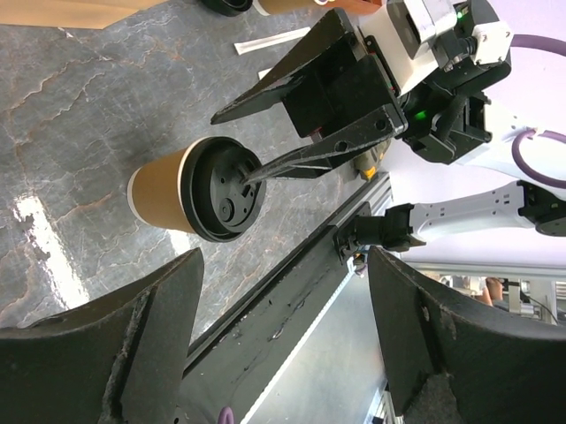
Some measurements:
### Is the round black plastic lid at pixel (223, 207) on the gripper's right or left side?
left

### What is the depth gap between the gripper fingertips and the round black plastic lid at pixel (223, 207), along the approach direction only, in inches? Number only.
3.9

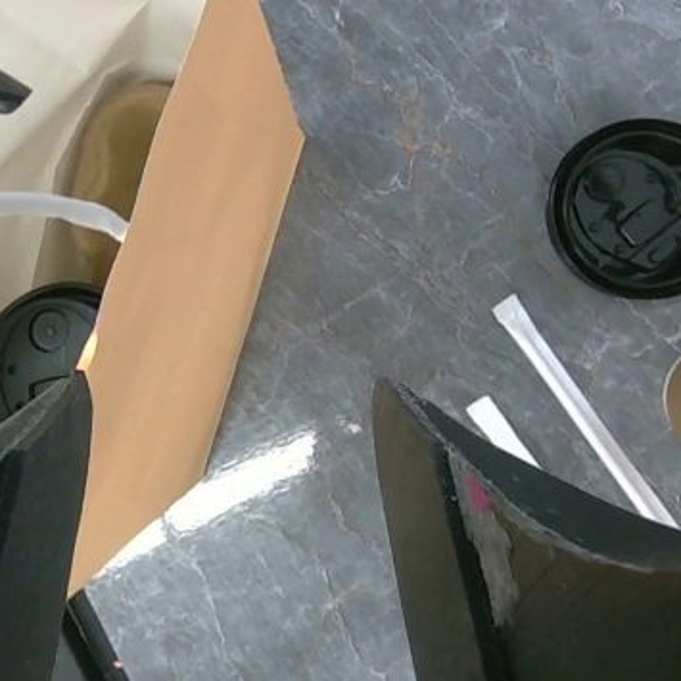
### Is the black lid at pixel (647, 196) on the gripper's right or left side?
right

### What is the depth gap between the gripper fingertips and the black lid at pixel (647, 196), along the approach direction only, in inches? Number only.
8.1

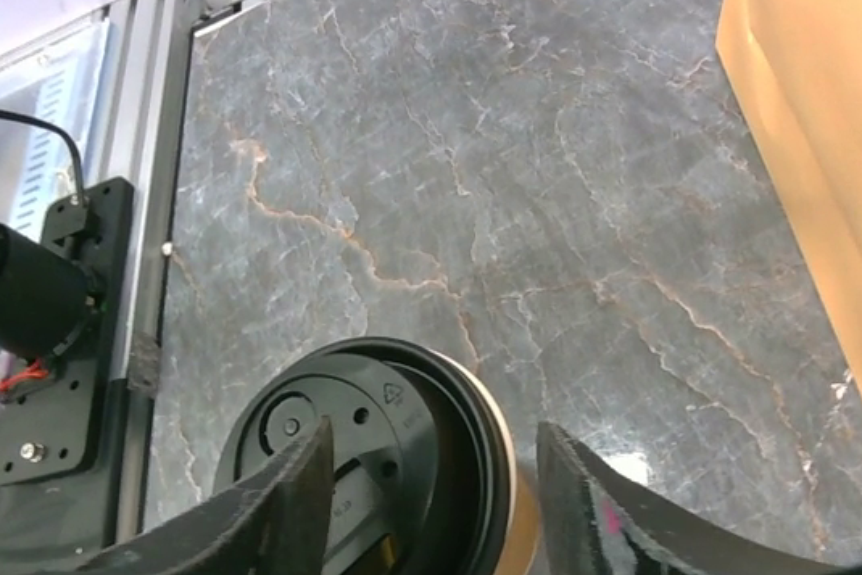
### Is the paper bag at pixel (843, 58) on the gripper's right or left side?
right

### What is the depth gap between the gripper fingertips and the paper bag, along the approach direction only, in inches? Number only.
3.0

